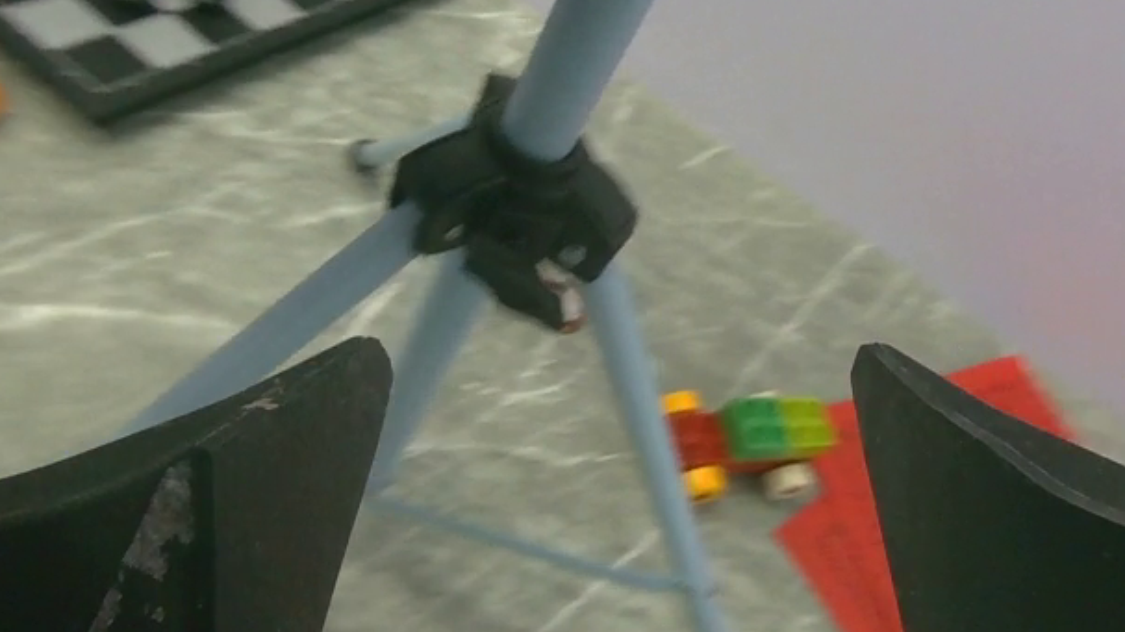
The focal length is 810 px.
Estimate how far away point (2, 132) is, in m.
0.410
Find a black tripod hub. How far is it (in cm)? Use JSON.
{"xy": [519, 210], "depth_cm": 19.2}
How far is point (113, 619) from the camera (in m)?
0.074
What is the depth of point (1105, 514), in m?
0.071
